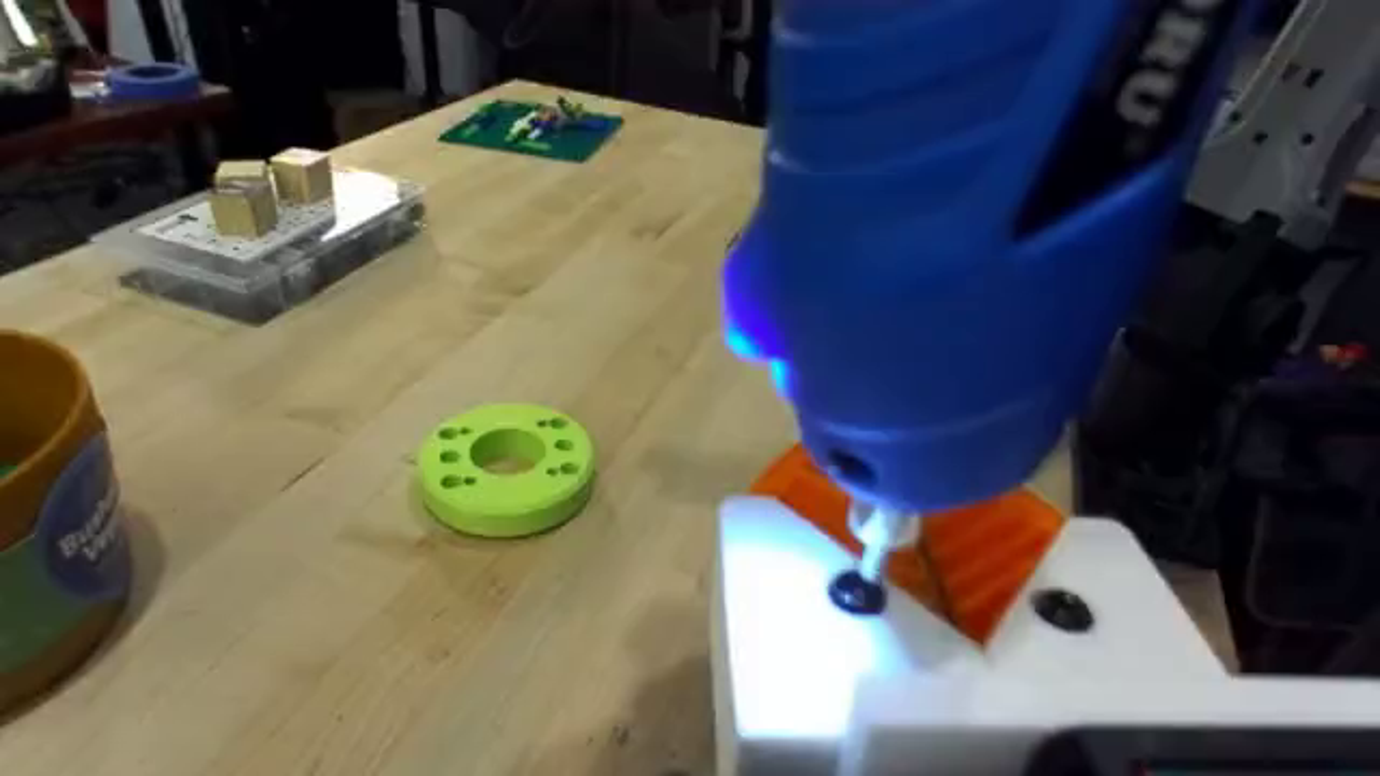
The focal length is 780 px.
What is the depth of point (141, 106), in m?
1.17
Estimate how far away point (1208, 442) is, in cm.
41.7
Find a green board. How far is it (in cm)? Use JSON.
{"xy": [572, 143], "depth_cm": 85.8}
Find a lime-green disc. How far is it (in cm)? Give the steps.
Pixel: (505, 460)
Opposite edges: (419, 469), (594, 469)
Size in the image = 594 - 419 = 175 px
Real size ≈ 8.5 cm
Distance = focal length × real size / size in the image = 780 × 8.5 / 175 = 37.9 cm
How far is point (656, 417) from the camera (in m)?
0.47
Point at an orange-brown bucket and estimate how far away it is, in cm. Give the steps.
Pixel: (65, 548)
Opposite edges: (65, 352), (65, 675)
Size in the image = 675 - 352 = 323 px
Real size ≈ 12.4 cm
Distance = focal length × real size / size in the image = 780 × 12.4 / 323 = 29.9 cm
